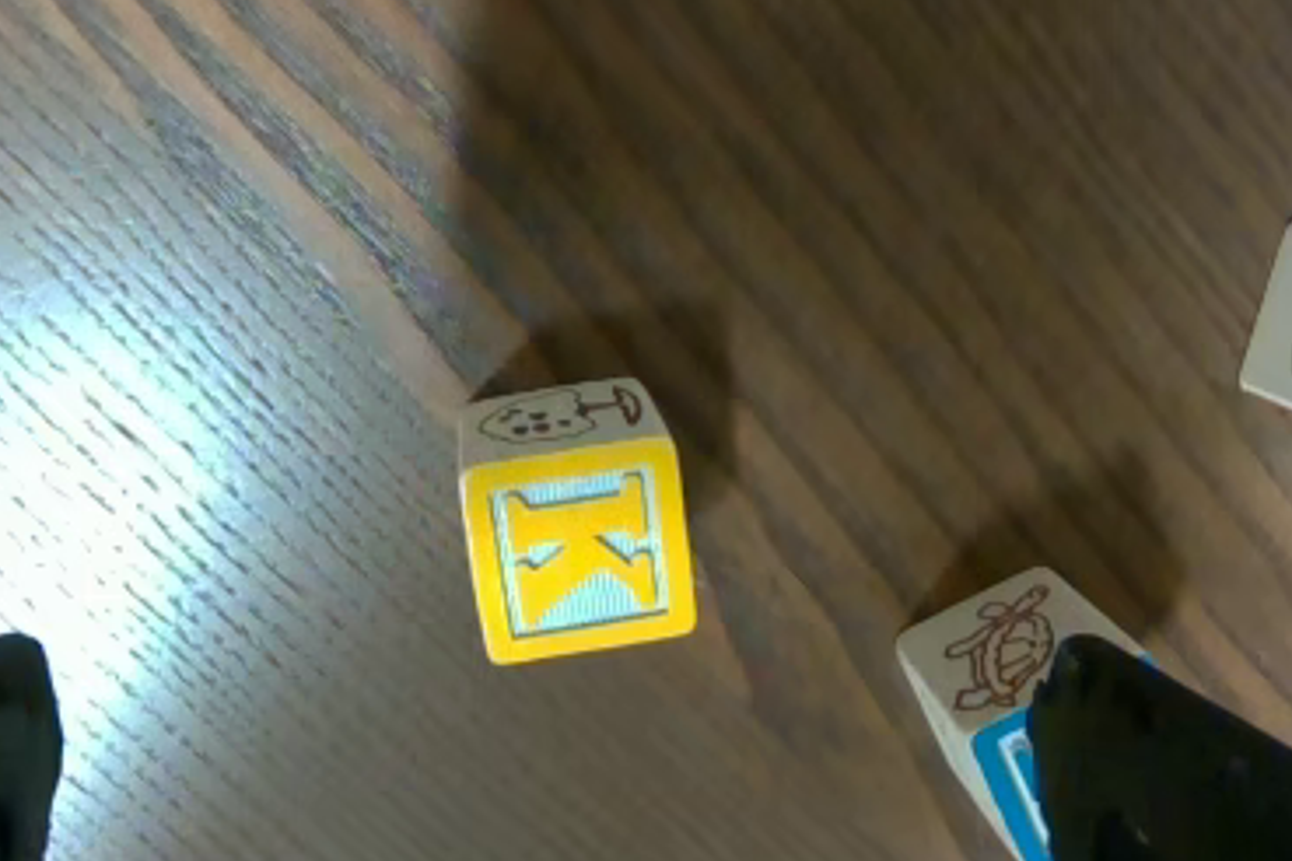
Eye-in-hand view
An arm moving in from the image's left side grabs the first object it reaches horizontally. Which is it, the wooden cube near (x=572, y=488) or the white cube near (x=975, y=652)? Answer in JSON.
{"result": "the wooden cube"}
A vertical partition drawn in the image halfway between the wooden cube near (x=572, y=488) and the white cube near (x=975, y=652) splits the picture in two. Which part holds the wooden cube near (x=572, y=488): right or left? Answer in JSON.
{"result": "left"}
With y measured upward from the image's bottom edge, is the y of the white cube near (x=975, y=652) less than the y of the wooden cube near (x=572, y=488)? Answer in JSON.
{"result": "yes"}
